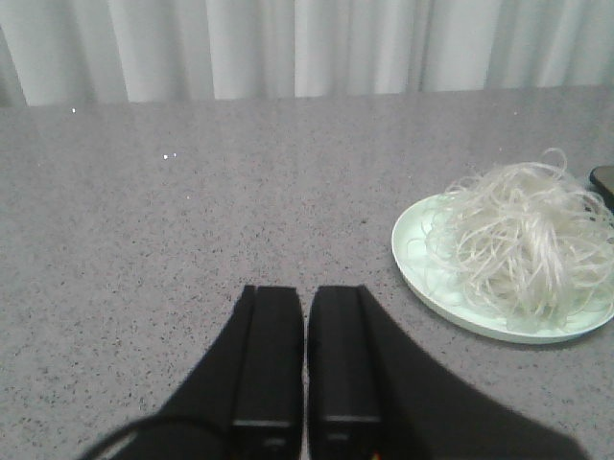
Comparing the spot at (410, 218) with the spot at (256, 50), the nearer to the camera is the spot at (410, 218).
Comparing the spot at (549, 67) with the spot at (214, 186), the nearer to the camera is the spot at (214, 186).
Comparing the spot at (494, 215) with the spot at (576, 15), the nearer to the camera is the spot at (494, 215).
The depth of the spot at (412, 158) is 579 millimeters.
